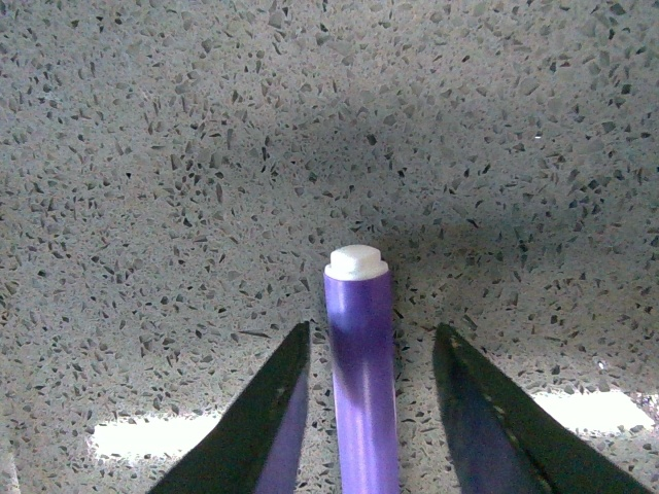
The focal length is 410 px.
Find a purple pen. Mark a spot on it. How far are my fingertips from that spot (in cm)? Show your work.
Where the fingertips would meet: pixel (365, 339), depth ≈ 10.2 cm
Purple pen: pixel (357, 278), depth ≈ 9.2 cm
Ahead = object depth - fingertip depth = 9.2 - 10.2 = -1.0 cm
Right of the fingertips ≈ -0.3 cm
Down from the fingertips ≈ -1.6 cm
Distance = √(ahead² + right² + down²) = √((-1.0)² + (-0.3)² + (-1.6)²) = 1.9 cm
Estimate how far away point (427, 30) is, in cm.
9.0
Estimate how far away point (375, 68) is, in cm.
9.3
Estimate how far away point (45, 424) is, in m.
0.12
